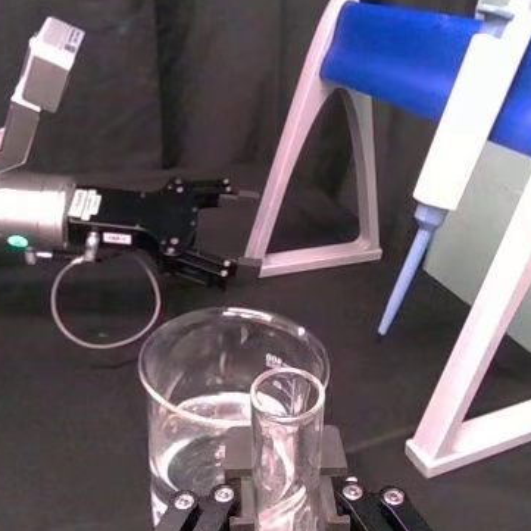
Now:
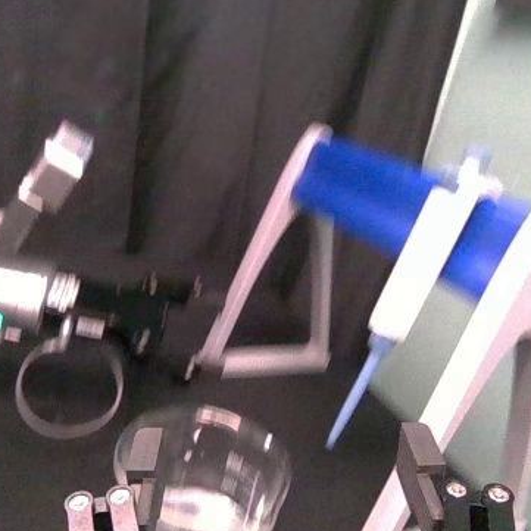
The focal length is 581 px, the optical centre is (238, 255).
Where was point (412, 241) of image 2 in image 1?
[456, 95]
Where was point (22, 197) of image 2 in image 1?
[17, 99]
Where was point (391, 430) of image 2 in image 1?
[454, 314]
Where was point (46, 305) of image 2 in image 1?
[68, 220]
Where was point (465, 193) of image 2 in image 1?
[515, 33]
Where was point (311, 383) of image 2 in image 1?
[361, 273]
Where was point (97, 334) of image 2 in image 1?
[125, 245]
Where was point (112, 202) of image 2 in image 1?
[141, 115]
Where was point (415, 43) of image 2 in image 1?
out of view
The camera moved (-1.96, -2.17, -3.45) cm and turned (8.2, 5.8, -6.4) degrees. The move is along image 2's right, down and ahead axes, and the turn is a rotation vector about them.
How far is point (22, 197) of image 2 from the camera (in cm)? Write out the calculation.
Match in image 1: (17, 99)
Lens distortion: small
With the camera's turn undone = (17, 99) rotated by (-8.2, -5.8, 6.4) degrees = (-30, 154)
Shift in x = -30 - 22 = -52 px
Pixels from centre = -30 - 238 = -268 px
Depth = (focal length · move right - pixels from centre · move ahead) / shift = (581 · (-1.96) - (-268) · (-3.45)) / (-52) = (-1138.76 - 924.6) / (-52) = -2063.36 / (-52) = 39.7 cm
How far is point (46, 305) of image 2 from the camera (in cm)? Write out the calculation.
Match in image 1: (68, 220)
Lens distortion: small
With the camera's turn undone = (68, 220) rotated by (-8.2, -5.8, 6.4) degrees = (3, 281)
Shift in x = 3 - 46 = -43 px
Pixels from centre = 3 - 238 = -235 px
Depth = (focal length · move right - pixels from centre · move ahead) / shift = (581 · (-1.96) - (-235) · (-3.45)) / (-43) = (-1138.76 - 810.75) / (-43) = -1949.51 / (-43) = 45.3 cm
